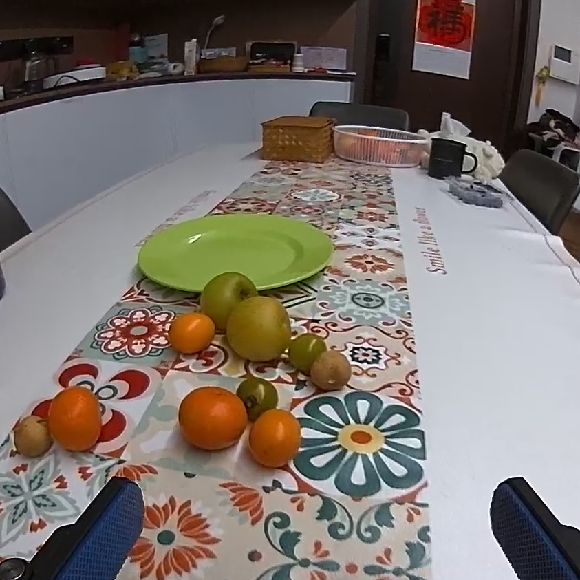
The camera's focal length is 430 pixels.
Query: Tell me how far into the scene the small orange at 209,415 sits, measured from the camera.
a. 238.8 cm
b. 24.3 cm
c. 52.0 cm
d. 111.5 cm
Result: b.
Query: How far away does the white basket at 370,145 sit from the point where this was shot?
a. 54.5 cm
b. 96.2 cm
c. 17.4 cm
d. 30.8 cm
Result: b.
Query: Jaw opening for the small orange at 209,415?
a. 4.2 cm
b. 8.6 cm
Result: a.
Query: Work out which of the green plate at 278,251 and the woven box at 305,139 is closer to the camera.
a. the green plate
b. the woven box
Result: a.
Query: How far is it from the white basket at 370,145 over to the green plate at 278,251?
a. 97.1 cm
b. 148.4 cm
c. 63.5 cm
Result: c.
